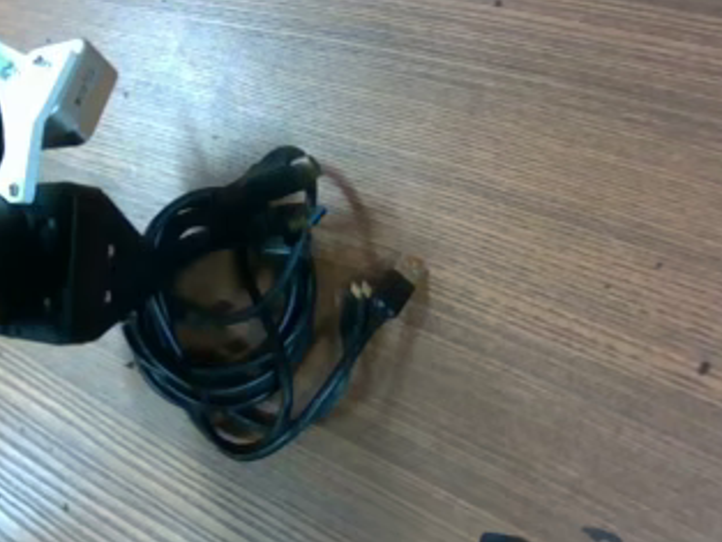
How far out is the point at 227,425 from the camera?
385 millimetres

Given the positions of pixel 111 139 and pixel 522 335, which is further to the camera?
pixel 111 139

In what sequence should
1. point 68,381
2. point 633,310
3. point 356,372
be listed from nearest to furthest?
point 633,310
point 356,372
point 68,381

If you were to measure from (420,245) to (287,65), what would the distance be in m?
0.122

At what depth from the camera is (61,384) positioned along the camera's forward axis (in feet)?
1.365

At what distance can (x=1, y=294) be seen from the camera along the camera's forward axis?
267 mm

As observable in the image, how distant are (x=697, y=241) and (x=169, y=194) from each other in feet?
0.836

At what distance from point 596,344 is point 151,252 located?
0.661 feet

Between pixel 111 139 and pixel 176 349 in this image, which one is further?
pixel 111 139

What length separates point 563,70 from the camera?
0.368 m

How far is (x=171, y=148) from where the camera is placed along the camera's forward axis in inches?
16.36

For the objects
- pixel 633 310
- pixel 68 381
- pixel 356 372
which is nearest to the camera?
pixel 633 310

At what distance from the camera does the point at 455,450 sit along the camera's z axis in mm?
358

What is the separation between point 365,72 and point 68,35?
196 millimetres

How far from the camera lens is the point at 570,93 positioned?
0.366 meters

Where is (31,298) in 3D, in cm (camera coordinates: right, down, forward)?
(-13.1, 1.1, 28.1)

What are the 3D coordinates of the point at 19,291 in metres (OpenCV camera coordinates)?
(-0.133, 0.008, 0.275)

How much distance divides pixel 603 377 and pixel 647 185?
84 mm

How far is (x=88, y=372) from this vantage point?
16.23 inches

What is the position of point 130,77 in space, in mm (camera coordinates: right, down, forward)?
(-136, -115, 428)

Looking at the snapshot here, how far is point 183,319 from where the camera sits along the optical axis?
1.274 ft

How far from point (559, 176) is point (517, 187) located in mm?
18

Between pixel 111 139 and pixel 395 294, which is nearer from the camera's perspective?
pixel 395 294
